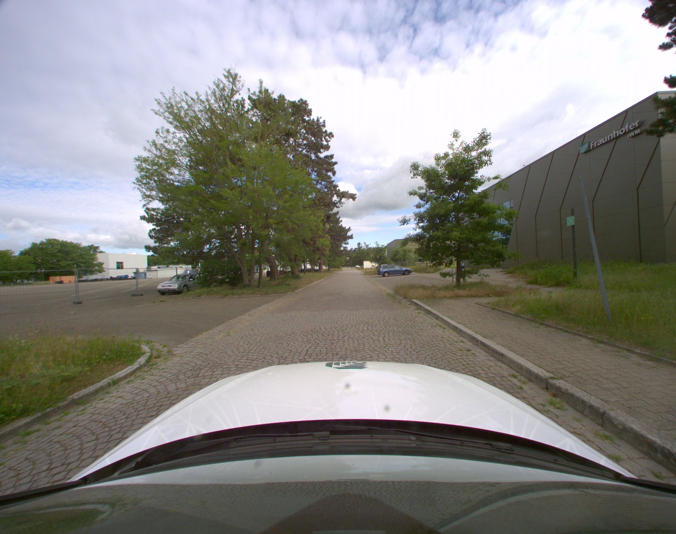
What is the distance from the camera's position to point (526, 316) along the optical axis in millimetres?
5849

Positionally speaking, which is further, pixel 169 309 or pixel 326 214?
pixel 326 214

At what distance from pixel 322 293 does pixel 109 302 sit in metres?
13.0

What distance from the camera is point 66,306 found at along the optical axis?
14082 mm

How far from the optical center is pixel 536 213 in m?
23.3

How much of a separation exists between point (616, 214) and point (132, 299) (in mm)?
31717

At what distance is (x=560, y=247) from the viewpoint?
20.9 m

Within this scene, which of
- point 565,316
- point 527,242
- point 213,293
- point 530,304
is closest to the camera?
point 565,316

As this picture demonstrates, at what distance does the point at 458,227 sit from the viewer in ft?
35.0

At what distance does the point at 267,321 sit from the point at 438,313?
5.01 metres

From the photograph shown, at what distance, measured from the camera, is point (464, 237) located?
10178 millimetres

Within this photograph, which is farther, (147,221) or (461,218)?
(147,221)

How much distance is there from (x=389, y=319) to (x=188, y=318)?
685 centimetres

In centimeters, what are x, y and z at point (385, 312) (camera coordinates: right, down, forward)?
(139, 150, 816)

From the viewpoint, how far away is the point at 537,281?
13.5 m

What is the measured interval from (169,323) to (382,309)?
691 centimetres

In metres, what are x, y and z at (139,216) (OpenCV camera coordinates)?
(-17.13, -4.05, 21.35)

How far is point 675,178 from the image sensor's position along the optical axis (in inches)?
547

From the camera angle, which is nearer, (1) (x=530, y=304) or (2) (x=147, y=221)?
(1) (x=530, y=304)

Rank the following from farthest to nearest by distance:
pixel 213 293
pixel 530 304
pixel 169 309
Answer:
pixel 213 293 > pixel 169 309 > pixel 530 304

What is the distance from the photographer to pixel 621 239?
52.7ft

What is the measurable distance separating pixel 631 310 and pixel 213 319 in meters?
10.2

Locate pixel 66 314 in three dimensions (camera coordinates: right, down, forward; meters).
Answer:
(-12.24, 2.13, 11.21)
